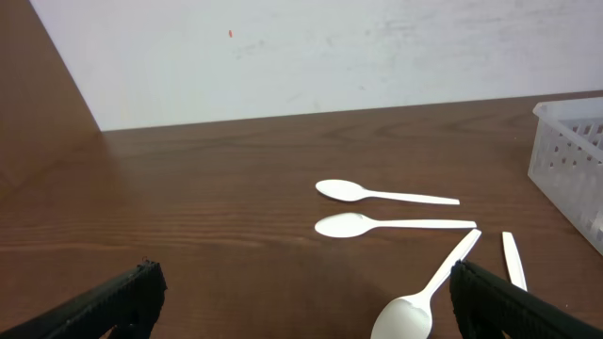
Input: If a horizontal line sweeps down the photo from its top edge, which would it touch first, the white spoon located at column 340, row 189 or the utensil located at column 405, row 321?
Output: the white spoon
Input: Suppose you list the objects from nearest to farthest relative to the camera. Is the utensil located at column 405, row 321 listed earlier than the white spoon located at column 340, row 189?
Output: yes
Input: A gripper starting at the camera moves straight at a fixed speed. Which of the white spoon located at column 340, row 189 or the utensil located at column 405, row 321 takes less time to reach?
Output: the utensil
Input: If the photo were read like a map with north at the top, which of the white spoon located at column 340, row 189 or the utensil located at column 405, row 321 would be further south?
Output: the utensil
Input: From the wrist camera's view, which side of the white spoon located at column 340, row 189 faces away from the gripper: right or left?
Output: right
